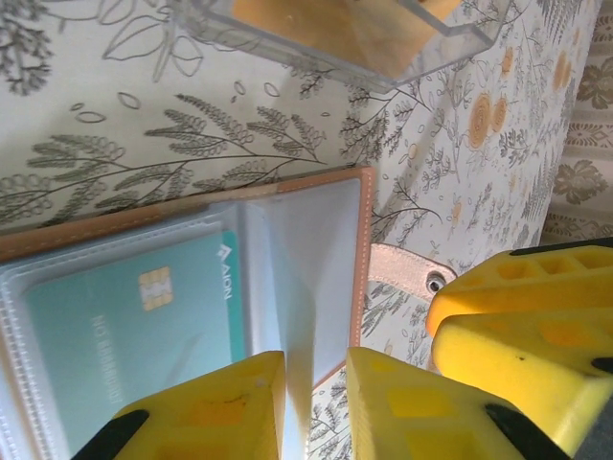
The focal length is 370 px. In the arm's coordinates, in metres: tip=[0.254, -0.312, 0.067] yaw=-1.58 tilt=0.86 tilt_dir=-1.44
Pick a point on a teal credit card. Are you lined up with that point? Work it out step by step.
Teal credit card: at (130, 328)
Going straight down, the gripper lands at: (221, 312)
Offset right in the picture ≈ -0.028 m
Offset up in the picture ≈ 0.008 m (measured parallel to the ground, though from here the point appears below the landing spot)
Picture right, in the arm's axes = (cos(yaw), sin(yaw)) = (cos(-1.58), sin(-1.58)) = (-0.009, -1.000)
Picture up, in the arm's axes = (-sin(yaw), cos(yaw)) = (1.000, -0.009)
Move = offset right × picture right + offset up × picture up = -0.028 × (-0.009, -1.000) + 0.008 × (1.000, -0.009) = (0.008, 0.028) m
New position = tip + move = (0.254, -0.312) + (0.008, 0.028) = (0.262, -0.284) m
Length of the move = √(0.008² + 0.028²) = 0.029 m
Lined up (within 0.02 m)? 0.029 ≥ 0.02, so no
